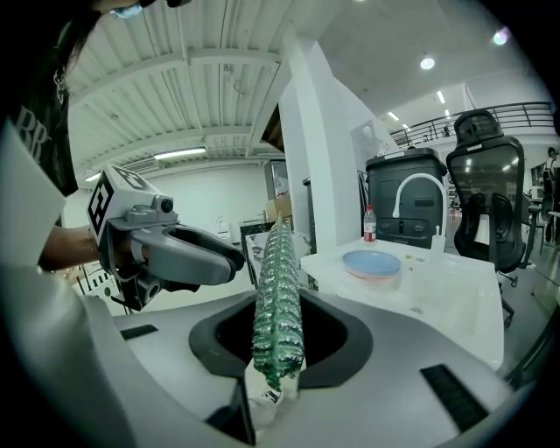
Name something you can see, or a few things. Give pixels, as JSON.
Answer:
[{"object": "green mesh scrubber", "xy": [278, 297]}]

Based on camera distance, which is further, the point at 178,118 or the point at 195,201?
the point at 195,201

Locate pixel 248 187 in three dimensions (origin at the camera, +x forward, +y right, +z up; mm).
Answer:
(4159, -1064, 1220)

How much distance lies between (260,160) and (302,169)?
8.955 feet

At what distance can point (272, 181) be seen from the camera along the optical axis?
255.2 centimetres

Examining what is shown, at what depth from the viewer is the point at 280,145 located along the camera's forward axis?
9.818 ft

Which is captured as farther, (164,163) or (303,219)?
(164,163)

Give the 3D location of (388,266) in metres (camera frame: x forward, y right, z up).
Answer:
(0.451, 0.446, -0.174)

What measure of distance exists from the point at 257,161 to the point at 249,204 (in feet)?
4.588

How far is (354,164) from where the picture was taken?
76.5cm

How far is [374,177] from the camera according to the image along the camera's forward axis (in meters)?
0.831

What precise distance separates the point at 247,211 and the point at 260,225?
100.65 inches

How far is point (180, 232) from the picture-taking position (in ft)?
0.468

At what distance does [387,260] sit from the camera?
0.494 meters

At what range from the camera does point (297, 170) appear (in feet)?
5.440

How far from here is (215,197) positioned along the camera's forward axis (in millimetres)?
3848

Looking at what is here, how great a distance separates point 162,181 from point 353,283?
5.168 meters

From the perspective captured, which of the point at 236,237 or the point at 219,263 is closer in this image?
the point at 219,263
